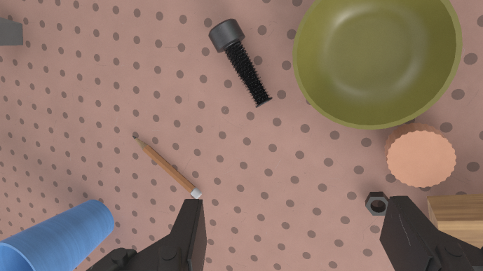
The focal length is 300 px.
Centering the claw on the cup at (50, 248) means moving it 198 mm left and 137 mm down.
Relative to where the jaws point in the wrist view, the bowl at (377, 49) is 42 mm up.
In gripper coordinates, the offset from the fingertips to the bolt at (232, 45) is 30 mm left, 40 mm up and 138 mm forward.
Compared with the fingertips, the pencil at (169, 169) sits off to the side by 94 mm left.
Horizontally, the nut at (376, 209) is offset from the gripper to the right.
